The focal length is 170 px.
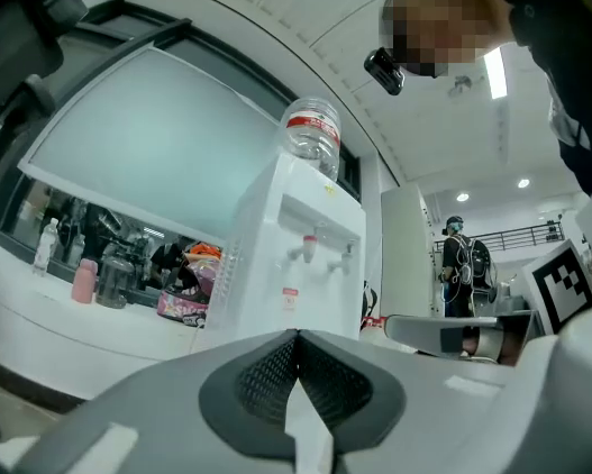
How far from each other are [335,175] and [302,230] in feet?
0.937

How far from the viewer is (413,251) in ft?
4.223

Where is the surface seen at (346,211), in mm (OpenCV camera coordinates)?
(122, -62, 401)

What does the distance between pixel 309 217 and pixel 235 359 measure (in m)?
0.308

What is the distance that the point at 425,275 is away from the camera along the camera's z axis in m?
1.145

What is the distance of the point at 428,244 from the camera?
1351 mm

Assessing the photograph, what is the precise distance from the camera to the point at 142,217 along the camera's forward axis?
2.136 feet

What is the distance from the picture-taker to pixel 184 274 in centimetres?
65.4

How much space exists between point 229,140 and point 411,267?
1.686 metres

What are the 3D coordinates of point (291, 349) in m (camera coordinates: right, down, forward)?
(-0.003, 0.066, 0.087)

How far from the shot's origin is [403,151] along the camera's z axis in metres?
2.207

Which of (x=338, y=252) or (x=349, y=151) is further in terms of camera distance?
(x=349, y=151)

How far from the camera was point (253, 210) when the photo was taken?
0.326m

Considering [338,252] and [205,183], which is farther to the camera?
[205,183]

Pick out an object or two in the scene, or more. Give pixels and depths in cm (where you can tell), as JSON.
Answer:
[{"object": "person", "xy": [460, 263]}, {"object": "dispenser", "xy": [292, 247], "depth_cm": 32.8}]

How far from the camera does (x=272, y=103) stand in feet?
4.763

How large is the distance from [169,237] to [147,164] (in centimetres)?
40.6

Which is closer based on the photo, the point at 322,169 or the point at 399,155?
the point at 322,169
